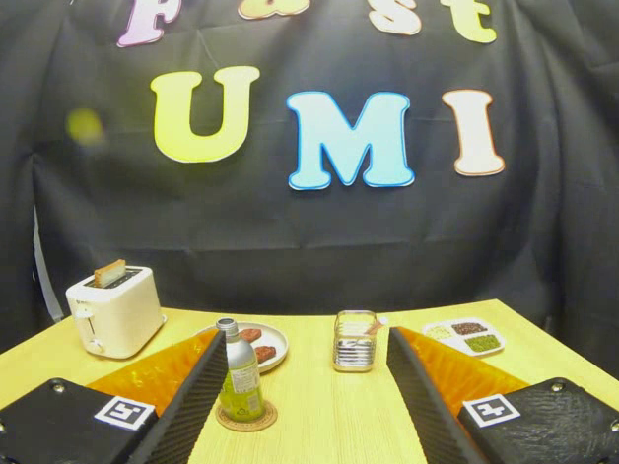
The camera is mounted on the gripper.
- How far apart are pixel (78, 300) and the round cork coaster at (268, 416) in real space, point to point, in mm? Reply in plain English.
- The round cork coaster at (268, 416) lies at a distance from pixel (78, 300) of about 408mm.
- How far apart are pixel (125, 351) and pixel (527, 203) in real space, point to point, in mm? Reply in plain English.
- Pixel (527, 203) lies at a distance from pixel (125, 351) of about 1061mm.
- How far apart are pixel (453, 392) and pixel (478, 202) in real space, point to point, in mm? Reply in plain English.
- Pixel (478, 202) lies at a distance from pixel (453, 392) of about 804mm.
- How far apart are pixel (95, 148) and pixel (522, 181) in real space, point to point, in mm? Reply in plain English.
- Pixel (522, 181) lies at a distance from pixel (95, 148) of about 1270mm.
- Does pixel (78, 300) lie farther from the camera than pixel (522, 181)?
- No
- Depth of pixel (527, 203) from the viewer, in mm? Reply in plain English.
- The distance between the lens and pixel (527, 203) is 758mm.
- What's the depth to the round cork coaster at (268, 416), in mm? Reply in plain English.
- Relative to the camera, the round cork coaster at (268, 416) sits at a depth of 385mm.
